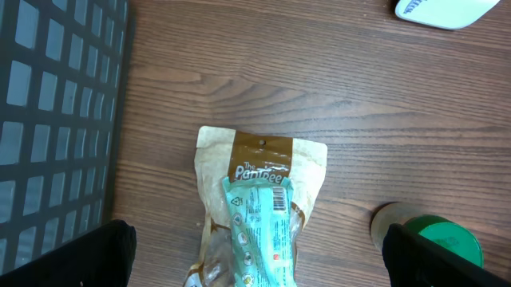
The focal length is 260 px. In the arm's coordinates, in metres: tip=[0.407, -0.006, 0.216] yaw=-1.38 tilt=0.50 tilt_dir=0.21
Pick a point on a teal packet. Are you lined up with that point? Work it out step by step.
Teal packet: at (258, 198)
Spot straight below the gripper: (256, 182)
Offset right in the picture ≈ 0.001 m
Offset up in the picture ≈ -0.015 m
Picture right, in the arm's axes = (cos(yaw), sin(yaw)) = (cos(-1.38), sin(-1.38)) = (0.190, -0.982)
Picture up, in the arm's axes = (-sin(yaw), cos(yaw)) = (0.982, 0.190)
Move = offset right × picture right + offset up × picture up = 0.001 × (0.190, -0.982) + (-0.015) × (0.982, 0.190) = (-0.015, -0.004) m
Goal = tip + move = (0.407, -0.006) + (-0.015, -0.004) = (0.392, -0.010) m
Length of the move = √((-0.015)² + (-0.004)²) = 0.016 m
Lined up (within 0.02 m)? 0.016 < 0.02, so yes
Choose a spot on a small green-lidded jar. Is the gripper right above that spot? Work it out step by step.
Small green-lidded jar: at (432, 226)
Spot straight below the gripper: (256, 182)
Offset right in the picture ≈ 0.156 m
Offset up in the picture ≈ -0.032 m
Picture right, in the arm's axes = (cos(yaw), sin(yaw)) = (cos(-1.38), sin(-1.38)) = (0.190, -0.982)
Picture up, in the arm's axes = (-sin(yaw), cos(yaw)) = (0.982, 0.190)
Move = offset right × picture right + offset up × picture up = 0.156 × (0.190, -0.982) + (-0.032) × (0.982, 0.190) = (-0.002, -0.159) m
Goal = tip + move = (0.407, -0.006) + (-0.002, -0.159) = (0.405, -0.165) m
Length of the move = √((-0.002)² + (-0.159)²) = 0.159 m
Lined up (within 0.02 m)? 0.159 ≥ 0.02, so no
